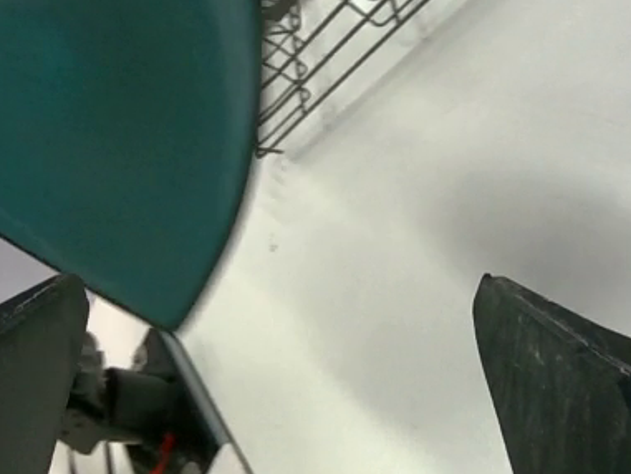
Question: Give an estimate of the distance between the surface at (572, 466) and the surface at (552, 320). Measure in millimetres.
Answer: It's about 23 mm.

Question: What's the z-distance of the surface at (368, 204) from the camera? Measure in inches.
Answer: The camera is 18.0 in from the surface at (368, 204).

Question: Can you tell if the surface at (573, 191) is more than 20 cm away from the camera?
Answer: yes

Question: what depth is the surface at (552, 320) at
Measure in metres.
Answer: Roughly 0.112 m.

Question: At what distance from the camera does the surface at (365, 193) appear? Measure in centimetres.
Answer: That's 46.2 cm.

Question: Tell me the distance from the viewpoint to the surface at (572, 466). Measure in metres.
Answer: About 0.103 m from the camera.

